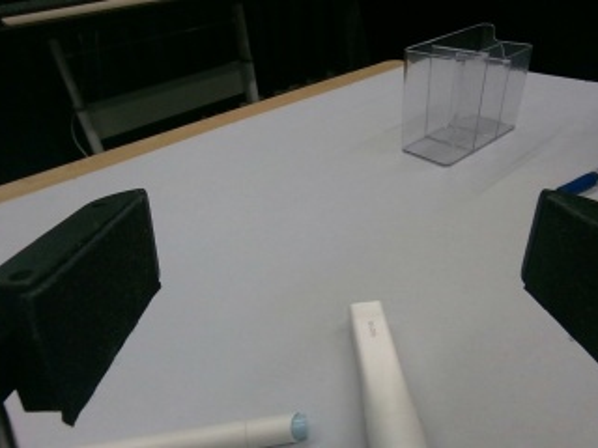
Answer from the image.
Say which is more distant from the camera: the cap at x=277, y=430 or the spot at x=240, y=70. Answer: the spot at x=240, y=70
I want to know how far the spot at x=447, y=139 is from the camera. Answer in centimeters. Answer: 39 centimeters
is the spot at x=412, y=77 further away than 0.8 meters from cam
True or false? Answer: false
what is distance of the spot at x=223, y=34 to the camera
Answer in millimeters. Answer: 2005 millimeters
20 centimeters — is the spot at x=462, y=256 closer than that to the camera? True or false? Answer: false
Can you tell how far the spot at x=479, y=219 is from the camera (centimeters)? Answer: 32 centimeters
